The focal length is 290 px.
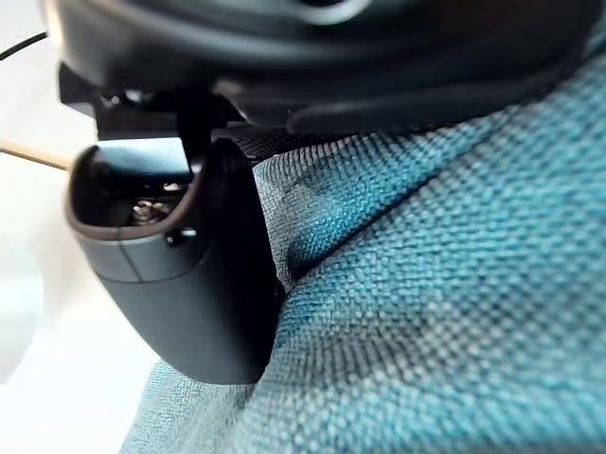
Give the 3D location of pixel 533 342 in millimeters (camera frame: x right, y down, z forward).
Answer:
(34, 17, 43)

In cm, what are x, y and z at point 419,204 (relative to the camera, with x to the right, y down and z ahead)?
(2.4, -0.6, 6.2)

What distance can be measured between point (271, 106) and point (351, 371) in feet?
0.183

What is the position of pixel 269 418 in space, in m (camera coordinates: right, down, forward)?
(-0.009, 0.043, 0.065)

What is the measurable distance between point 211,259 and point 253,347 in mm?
28

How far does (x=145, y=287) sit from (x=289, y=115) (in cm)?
4.9

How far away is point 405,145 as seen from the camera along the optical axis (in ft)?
0.222

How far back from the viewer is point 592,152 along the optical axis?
4.5 centimetres

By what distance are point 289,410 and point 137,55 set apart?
2.91 inches

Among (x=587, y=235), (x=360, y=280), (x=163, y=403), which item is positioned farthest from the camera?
(x=163, y=403)

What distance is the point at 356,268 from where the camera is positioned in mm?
69

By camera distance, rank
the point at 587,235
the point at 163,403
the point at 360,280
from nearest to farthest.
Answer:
the point at 587,235
the point at 360,280
the point at 163,403

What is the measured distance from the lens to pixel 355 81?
5.0 cm

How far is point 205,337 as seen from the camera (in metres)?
0.072

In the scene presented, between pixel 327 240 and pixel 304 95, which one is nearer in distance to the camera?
pixel 304 95

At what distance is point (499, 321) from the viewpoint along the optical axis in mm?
48

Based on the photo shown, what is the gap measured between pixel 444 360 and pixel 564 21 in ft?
0.188

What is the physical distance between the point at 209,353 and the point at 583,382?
74 millimetres

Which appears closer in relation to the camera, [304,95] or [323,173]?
[304,95]

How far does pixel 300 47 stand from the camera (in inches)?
1.78

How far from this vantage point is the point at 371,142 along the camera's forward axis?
0.235 feet

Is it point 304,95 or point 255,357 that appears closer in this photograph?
point 304,95

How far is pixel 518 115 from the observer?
2.09 inches
